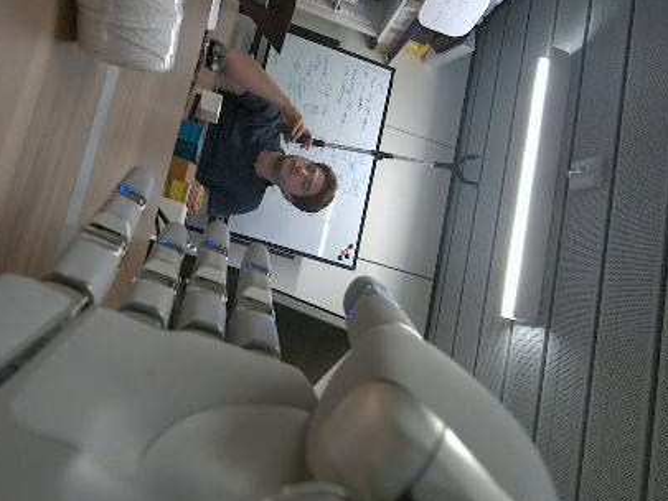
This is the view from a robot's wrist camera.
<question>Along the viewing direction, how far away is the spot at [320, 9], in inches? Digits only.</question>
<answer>89.1</answer>
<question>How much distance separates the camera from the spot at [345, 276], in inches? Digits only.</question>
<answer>88.3</answer>
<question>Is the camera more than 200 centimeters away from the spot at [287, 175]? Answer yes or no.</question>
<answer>No.</answer>
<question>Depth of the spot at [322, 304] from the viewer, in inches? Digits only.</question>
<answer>87.7</answer>
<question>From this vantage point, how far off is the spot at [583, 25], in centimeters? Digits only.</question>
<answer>198.2</answer>
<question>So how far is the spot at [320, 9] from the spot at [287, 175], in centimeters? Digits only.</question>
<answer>141.0</answer>
